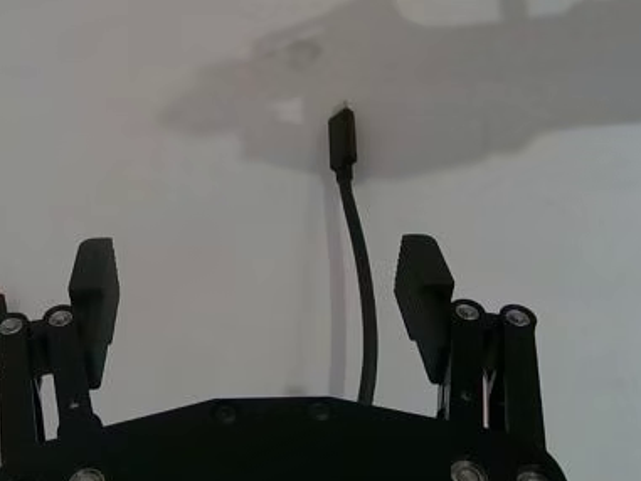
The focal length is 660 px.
Q1. Judging from the image, how far is the spot at x=505, y=81 from the worktop @ x=640, y=332? Reply in plain English.
A1. I'd say 0.121m.

Q2. Which is nearest the camera out of the spot at x=332, y=54 and the spot at x=365, y=322? Reply in plain English.
A2. The spot at x=365, y=322 is in front.

Q3. Depth estimate for the worktop @ x=640, y=332, please. Reply in plain English.
A3. It's roughly 0.258m from the lens.

Q4. Give me the depth of the spot at x=426, y=123. Reply in plain English.
A4. 0.307m from the camera.

